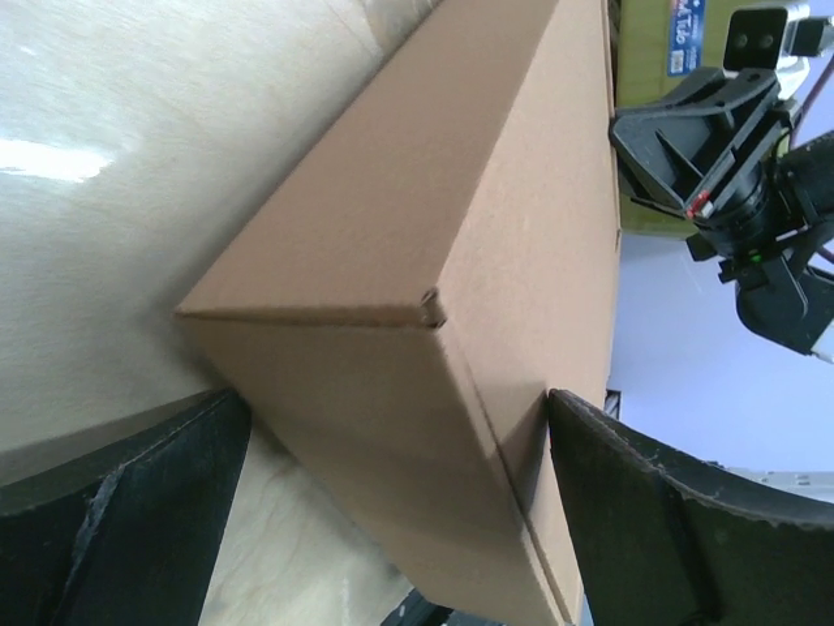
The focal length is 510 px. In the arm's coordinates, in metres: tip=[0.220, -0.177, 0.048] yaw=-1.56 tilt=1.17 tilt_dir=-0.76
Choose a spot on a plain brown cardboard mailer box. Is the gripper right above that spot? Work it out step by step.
Plain brown cardboard mailer box: pixel (421, 283)
Where the gripper would land: (397, 401)
Gap right in the image ≈ -0.049 m (as if seen from straight overhead; perspective puts the point's pixel right of the landing spot)
Gap up in the image ≈ 0.038 m
Image right, in the arm's axes = (cos(yaw), sin(yaw)) = (cos(-1.56), sin(-1.56)) = (0.011, -1.000)
Image up, in the arm's axes = (-sin(yaw), cos(yaw)) = (1.000, 0.011)
Move = gap right × image right + gap up × image up = -0.049 × (0.011, -1.000) + 0.038 × (1.000, 0.011) = (0.037, 0.049) m
New position = tip + move = (0.220, -0.177) + (0.037, 0.049) = (0.257, -0.128) m
Length of the move = √(0.037² + 0.049²) = 0.061 m
Lined up (within 0.02 m)? 0.061 ≥ 0.02, so no
